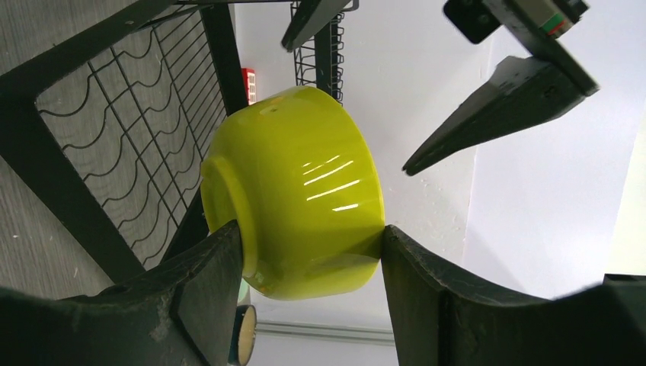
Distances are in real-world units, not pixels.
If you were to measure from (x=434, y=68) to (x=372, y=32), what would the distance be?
6.51 inches

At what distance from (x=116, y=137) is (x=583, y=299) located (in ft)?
1.36

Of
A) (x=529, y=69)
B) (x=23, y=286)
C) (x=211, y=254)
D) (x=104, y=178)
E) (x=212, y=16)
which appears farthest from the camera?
(x=212, y=16)

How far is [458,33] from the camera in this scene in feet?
2.39

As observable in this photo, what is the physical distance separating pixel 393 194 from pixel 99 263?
0.66 m

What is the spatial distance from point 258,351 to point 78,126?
2.458 ft

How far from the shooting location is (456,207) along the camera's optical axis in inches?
33.09

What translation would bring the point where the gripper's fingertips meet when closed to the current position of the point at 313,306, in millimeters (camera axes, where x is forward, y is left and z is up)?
(794, 13, -325)

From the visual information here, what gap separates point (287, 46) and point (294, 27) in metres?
0.01

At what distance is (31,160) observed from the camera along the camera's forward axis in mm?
235

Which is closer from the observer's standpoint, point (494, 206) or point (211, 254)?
point (211, 254)

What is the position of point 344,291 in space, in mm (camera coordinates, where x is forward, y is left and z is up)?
(148, -12, -47)

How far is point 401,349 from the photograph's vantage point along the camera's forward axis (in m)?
0.11

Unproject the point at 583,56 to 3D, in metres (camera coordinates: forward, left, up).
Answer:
(0.717, -0.581, 0.289)

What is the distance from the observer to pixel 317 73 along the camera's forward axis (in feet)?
1.22

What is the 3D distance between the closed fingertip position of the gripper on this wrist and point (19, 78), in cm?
23.9

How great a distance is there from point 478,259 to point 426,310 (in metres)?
0.90

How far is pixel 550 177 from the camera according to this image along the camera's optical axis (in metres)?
0.80

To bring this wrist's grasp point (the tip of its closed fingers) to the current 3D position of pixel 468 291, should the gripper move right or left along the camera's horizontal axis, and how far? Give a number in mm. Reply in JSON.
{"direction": "right", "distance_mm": 35}

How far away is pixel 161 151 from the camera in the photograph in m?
0.44

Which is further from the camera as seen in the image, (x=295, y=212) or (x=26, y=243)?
(x=26, y=243)

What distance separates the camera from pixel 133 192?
0.39 meters

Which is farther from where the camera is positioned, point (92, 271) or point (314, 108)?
point (92, 271)

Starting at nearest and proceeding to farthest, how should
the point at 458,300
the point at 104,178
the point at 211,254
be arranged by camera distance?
the point at 458,300 < the point at 211,254 < the point at 104,178

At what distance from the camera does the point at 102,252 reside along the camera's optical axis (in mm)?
315

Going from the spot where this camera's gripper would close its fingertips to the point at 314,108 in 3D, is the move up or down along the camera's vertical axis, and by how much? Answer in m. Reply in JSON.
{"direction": "up", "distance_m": 0.052}

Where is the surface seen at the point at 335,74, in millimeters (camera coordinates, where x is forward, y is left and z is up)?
(372, -19, 128)
